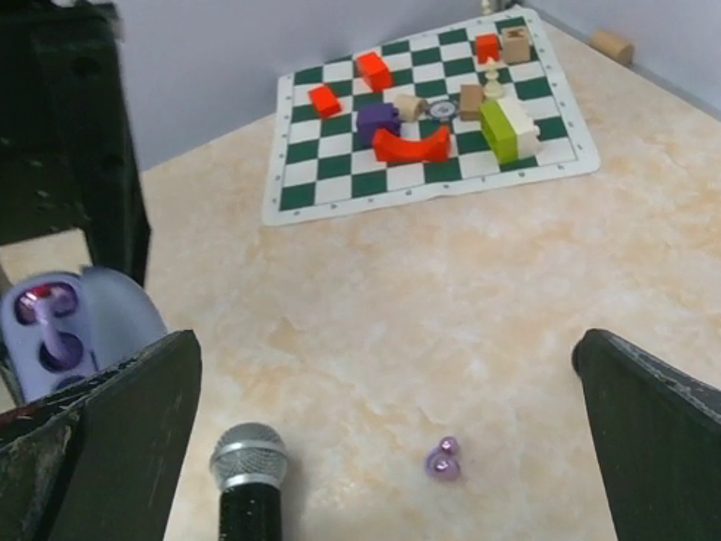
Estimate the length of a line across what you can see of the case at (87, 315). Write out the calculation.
True span ~ 4.4 cm
Edges: (6, 349), (144, 292)
Span in pixels = sqrt((144 - 6)**2 + (349 - 292)**2) = 149 px
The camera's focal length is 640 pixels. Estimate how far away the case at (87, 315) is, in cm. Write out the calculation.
Depth = focal length * true span / span in pixels = 640 * 4.4 / 149 = 18.9 cm
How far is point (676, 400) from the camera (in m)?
0.099
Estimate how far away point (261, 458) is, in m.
0.409
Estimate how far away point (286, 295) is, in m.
0.559
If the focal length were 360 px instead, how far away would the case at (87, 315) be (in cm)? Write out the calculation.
Depth = focal length * true span / span in pixels = 360 * 4.4 / 149 = 10.6 cm
